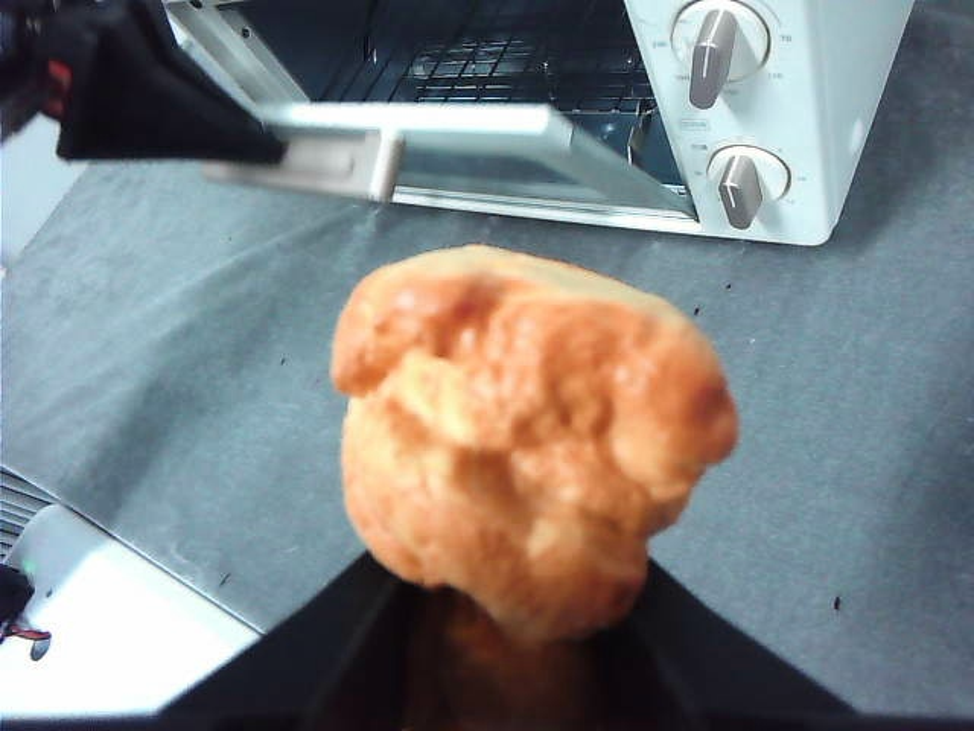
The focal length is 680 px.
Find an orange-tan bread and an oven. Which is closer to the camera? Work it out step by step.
Orange-tan bread: at (525, 434), depth: about 7.7 cm
Oven: at (822, 107), depth: about 27.2 cm
Compare the depths: 7.7 < 27.2
Closer to the camera: orange-tan bread
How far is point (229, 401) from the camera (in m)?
0.517
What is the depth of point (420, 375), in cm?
8.0
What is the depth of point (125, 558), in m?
0.483
